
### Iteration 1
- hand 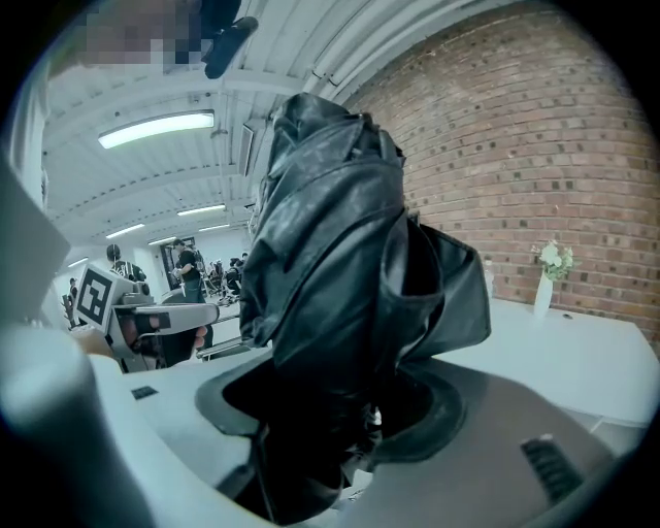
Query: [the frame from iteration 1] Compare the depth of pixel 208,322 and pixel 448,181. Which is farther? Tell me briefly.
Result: Pixel 448,181, by depth.

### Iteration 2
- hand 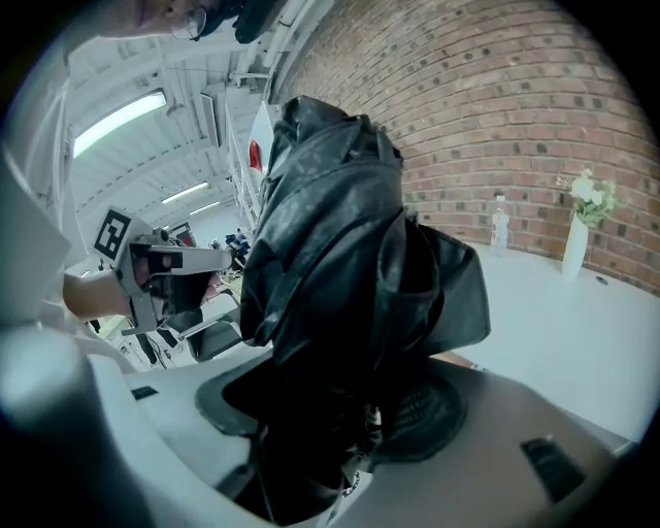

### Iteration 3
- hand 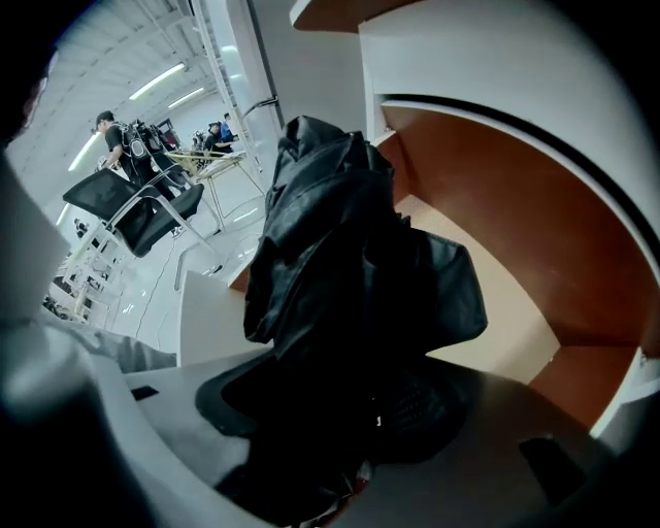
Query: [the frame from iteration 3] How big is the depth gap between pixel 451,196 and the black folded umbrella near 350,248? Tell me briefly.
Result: Something like 64 millimeters.
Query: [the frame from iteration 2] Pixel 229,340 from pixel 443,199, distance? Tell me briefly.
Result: Roughly 1449 millimeters.
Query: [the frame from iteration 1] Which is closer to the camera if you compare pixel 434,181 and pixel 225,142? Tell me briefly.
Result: Pixel 434,181 is the nearer one.
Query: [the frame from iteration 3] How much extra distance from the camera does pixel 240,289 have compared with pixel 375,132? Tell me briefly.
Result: Close to 61 millimeters.
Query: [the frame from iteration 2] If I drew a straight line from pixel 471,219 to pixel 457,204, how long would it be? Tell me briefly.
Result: Just about 92 millimeters.
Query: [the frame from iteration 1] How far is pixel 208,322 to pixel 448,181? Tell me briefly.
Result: They're about 1139 millimeters apart.
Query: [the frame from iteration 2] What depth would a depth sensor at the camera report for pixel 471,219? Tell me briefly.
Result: Roughly 539 millimeters.
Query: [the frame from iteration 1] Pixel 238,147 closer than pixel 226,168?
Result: yep
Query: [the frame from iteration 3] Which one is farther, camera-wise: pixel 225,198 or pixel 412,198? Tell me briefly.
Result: It would be pixel 225,198.
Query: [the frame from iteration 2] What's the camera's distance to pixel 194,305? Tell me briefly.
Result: Roughly 179 millimeters.
